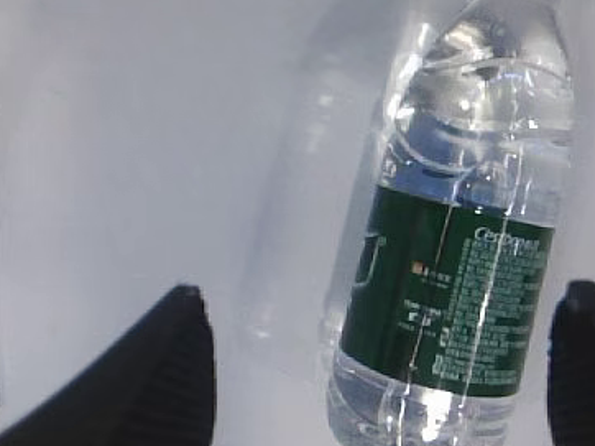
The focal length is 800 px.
Along the approach direction, how far must the gripper still advance to reach the bottle near <465, 219>?
A) 36.9 cm B) 19.7 cm C) 10.5 cm
C)
does the tool need to go right to center on the bottle near <465, 219>
A) Yes B) No
A)
